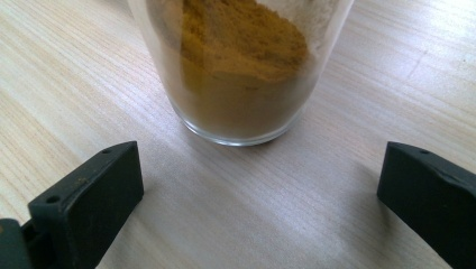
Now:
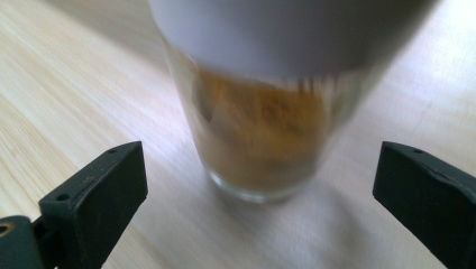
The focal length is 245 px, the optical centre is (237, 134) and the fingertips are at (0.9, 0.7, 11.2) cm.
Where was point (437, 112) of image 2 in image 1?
[434, 59]
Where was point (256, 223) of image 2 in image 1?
[234, 173]
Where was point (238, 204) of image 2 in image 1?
[214, 153]
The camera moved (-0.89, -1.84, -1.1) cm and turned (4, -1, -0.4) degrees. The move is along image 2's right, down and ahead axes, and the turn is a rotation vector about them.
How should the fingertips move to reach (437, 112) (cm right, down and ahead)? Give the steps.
In image 1: (434, 59)
Lens distortion: small
With the camera's turn undone = (434, 59) rotated by (-4, 1, 0.4) degrees = (438, 78)
Parallax in y = 78 - 112 = -34 px
Pixels from centre = 78 - 134 = -56 px
Depth = (focal length * move down - pixels from centre * move ahead) / parallax = (245 * (-1.84) - (-56) * (-1.1)) / (-34) = (-450.8 - 61.6) / (-34) = -512.4 / (-34) = 15.1 cm
Right of the camera ~ 12.5 cm
Down from the camera ~ -1.3 cm
From the fingertips = (right, down, depth) - fingertips = (12.5, -1.3, 15.1) - (0.9, 0.7, 11.2) = (11.6, -2.0, 3.9) cm
Between the fingers? no
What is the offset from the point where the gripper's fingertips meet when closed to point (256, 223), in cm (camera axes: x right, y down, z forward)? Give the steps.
In image 1: (234, 173)
Lens distortion: small
With the camera's turn undone = (234, 173) rotated by (-4, 1, 0.4) degrees = (238, 191)
Parallax in y = 191 - 223 = -32 px
Pixels from centre = 191 - 134 = 57 px
Depth = (focal length * move down - pixels from centre * move ahead) / parallax = (245 * (-1.84) - 57 * (-1.1)) / (-32) = (-450.8 - (-62.7)) / (-32) = -388.1 / (-32) = 12.1 cm
Right of the camera = (x - centre x) * depth / focal length = (256 - 237) * 12.1 / 245 = 0.9 cm
Down from the camera = (y - centre y) * depth / focal length = (223 - 134) * 12.1 / 245 = 4.4 cm
From the fingertips = (right, down, depth) - fingertips = (0.9, 4.4, 12.1) - (0.9, 0.7, 11.2) = (0.0, 3.7, 0.9) cm
Between the fingers? no
